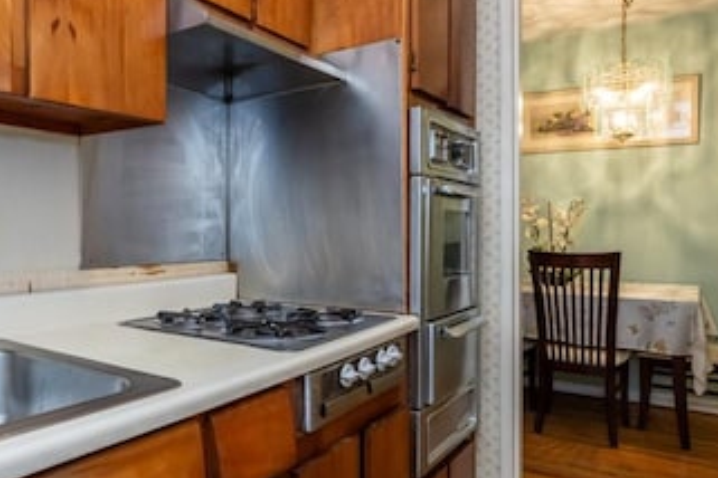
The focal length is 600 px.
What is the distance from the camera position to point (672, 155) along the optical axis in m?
4.46

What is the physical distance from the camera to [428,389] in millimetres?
1768

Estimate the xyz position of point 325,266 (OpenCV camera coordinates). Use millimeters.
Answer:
(-118, 90, 1856)

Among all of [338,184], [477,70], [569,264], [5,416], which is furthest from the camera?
[569,264]

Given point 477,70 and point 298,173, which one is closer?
point 298,173

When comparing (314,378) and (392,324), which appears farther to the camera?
(392,324)

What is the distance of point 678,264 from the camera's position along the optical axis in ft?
14.5

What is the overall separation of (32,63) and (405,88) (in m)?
1.06

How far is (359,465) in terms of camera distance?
4.44ft

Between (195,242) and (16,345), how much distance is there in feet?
2.70

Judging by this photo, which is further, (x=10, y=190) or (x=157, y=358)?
(x=10, y=190)

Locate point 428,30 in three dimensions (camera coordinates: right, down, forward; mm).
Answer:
(181, -621, 1930)

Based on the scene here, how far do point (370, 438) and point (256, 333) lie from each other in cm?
38

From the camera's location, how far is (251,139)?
1975 millimetres

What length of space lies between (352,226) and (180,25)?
77cm

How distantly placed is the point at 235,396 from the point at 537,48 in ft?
14.8

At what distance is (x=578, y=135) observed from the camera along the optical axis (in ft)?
15.5

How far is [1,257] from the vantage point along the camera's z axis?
1264 millimetres

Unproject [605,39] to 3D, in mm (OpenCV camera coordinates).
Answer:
(1610, -1356, 4696)

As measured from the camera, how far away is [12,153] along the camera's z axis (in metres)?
1.30

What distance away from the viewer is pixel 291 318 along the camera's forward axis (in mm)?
1541

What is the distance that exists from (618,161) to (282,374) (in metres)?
4.08

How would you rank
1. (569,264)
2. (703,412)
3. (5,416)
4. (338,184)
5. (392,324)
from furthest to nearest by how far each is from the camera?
(703,412) > (569,264) > (338,184) > (392,324) > (5,416)
